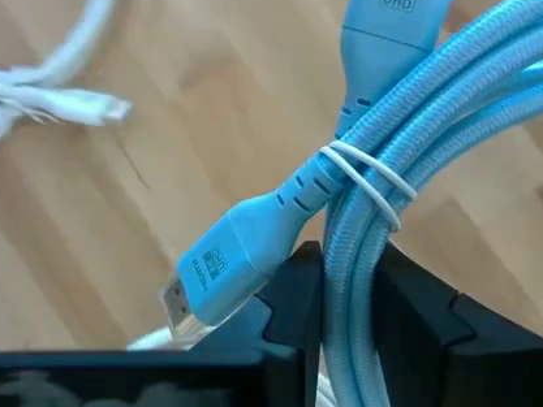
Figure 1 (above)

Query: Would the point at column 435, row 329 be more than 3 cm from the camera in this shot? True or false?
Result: True.
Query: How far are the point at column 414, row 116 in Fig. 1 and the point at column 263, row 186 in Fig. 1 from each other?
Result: Just about 13.0 cm.
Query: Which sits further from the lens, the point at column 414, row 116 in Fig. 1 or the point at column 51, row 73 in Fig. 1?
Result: It would be the point at column 51, row 73 in Fig. 1.
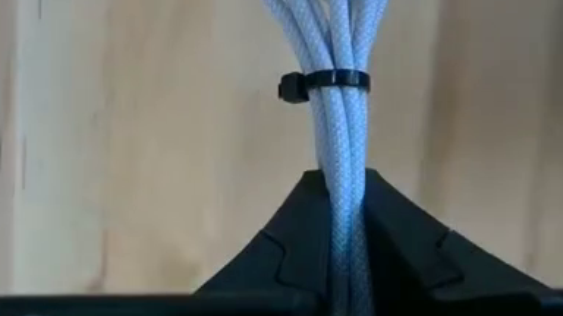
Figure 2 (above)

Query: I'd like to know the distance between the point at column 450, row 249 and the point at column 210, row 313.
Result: 4.5 cm
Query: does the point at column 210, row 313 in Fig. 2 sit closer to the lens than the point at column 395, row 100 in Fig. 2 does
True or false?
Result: True.
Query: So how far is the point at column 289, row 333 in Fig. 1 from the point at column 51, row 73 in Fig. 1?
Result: The distance is about 22.1 cm.
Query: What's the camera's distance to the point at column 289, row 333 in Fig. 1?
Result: Roughly 6.2 cm.
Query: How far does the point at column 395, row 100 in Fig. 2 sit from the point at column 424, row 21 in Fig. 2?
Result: 3.2 cm
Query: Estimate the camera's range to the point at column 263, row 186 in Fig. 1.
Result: I'd say 21.3 cm.
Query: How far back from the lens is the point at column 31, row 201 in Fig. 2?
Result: Looks like 22.1 cm.
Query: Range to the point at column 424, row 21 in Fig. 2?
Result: Close to 17.5 cm.
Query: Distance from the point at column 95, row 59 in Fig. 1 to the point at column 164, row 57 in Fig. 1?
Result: It comes to 4.0 cm.
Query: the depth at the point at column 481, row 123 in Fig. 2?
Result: Its depth is about 17.8 cm.
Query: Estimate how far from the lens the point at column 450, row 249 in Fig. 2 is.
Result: It's about 6.9 cm away.
